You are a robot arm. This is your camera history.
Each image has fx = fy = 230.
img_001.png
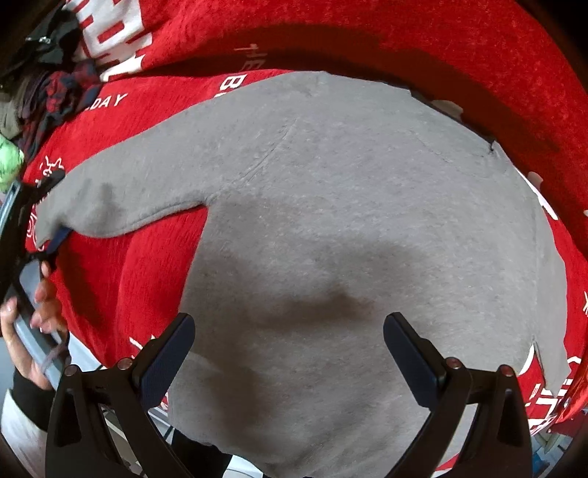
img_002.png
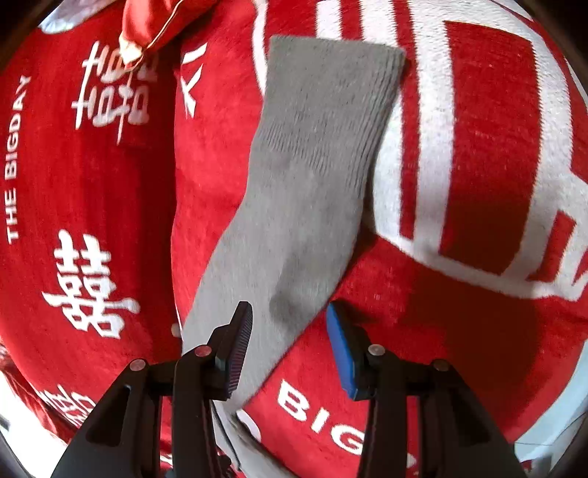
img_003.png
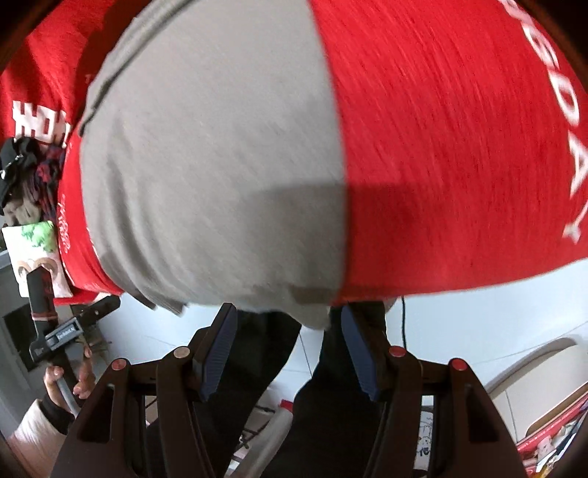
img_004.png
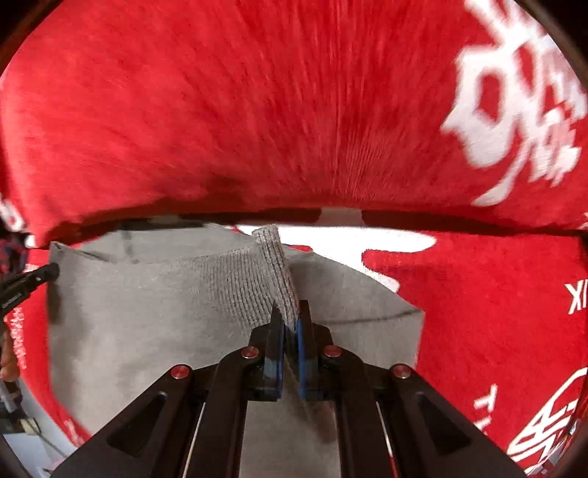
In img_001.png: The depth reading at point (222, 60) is 22 cm.
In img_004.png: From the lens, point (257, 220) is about 23 cm away.
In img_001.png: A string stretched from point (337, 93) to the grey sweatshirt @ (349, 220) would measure 14 cm.
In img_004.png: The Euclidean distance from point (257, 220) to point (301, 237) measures 5 cm.
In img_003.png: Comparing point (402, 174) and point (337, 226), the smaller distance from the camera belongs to point (402, 174).
